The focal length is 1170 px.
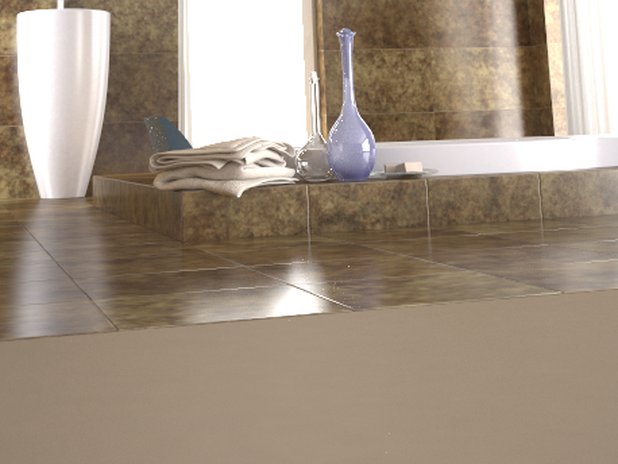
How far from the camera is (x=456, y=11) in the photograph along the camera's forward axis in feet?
21.9

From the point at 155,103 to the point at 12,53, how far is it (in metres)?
0.78

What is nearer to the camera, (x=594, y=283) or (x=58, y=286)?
(x=594, y=283)

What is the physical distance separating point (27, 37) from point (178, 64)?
2.86ft

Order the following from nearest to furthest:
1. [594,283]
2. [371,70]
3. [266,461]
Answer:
[266,461], [594,283], [371,70]

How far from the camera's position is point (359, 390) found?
1239 mm

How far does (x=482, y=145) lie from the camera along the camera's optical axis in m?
3.41

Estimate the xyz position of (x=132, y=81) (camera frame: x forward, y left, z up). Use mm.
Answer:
(6165, 926, 766)

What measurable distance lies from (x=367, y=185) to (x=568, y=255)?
90cm

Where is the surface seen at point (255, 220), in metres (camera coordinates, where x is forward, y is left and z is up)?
(3.10, 0.14, 0.03)

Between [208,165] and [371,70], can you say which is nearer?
[208,165]

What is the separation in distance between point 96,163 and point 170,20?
831mm

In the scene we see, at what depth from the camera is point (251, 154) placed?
10.00 ft

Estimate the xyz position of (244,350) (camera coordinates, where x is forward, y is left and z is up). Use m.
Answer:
(1.49, 0.08, -0.13)

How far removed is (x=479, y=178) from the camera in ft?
10.7

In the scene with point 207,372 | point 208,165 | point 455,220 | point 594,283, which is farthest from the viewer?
point 455,220

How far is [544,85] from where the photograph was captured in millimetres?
6702

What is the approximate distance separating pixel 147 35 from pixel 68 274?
12.9ft

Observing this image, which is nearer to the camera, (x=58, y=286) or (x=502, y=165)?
(x=58, y=286)

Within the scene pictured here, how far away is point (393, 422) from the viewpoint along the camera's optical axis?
1.10 metres

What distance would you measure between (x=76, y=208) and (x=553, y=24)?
3.11 metres

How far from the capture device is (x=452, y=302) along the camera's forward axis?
71.2 inches

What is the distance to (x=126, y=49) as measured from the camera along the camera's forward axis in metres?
6.14
